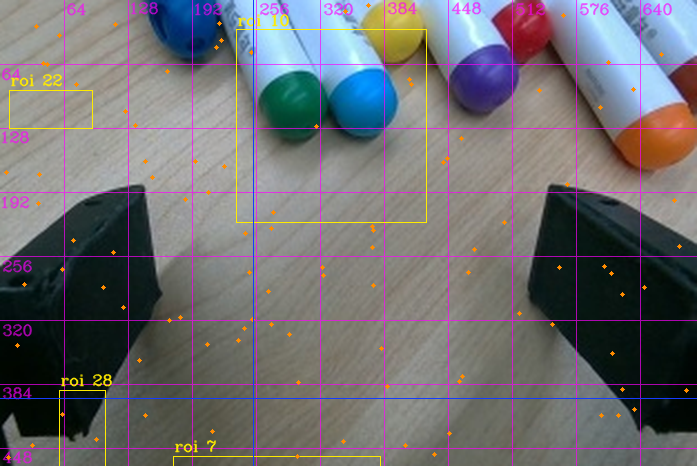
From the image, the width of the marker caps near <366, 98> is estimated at 0.6 in.
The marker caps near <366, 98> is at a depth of 4.2 in.
